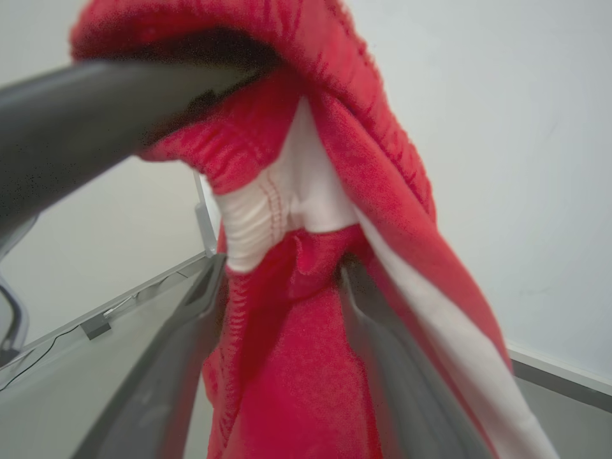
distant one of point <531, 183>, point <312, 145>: Point <531, 183>
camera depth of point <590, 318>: 48.9 centimeters
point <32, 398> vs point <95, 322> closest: Point <32, 398>
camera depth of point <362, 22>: 54.6 centimeters
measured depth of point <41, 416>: 57.4 centimeters
